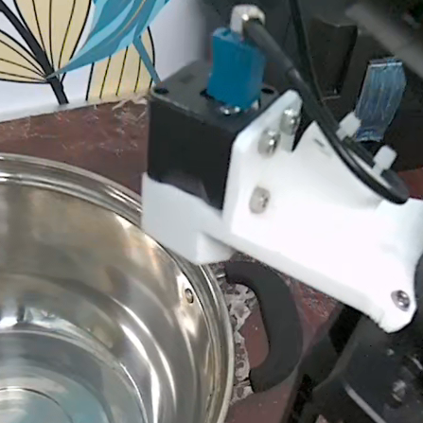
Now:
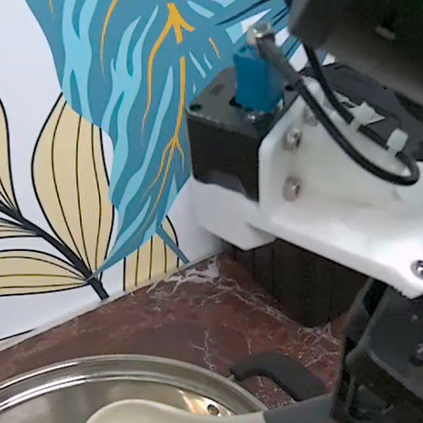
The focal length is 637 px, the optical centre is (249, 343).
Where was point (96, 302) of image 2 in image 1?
[53, 105]
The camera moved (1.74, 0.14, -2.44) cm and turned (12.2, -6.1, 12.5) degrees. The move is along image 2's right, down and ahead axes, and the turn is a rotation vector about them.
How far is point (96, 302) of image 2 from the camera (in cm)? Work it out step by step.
Same point in image 1: (53, 105)
Lens distortion: small, but non-square pixels can throw off triangulation
Depth ≈ 73.0 cm
